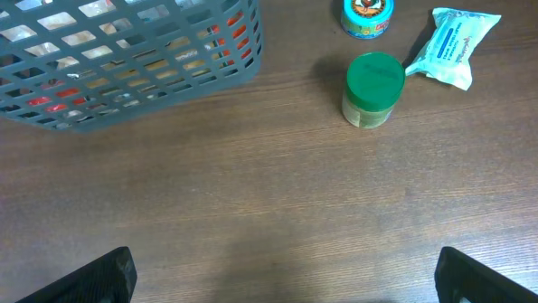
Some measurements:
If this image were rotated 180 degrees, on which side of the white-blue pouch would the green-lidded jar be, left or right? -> right
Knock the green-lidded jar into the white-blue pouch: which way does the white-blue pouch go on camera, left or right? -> right
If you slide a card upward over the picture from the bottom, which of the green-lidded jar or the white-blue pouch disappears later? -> the white-blue pouch
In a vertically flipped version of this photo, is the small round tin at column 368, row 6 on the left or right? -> right
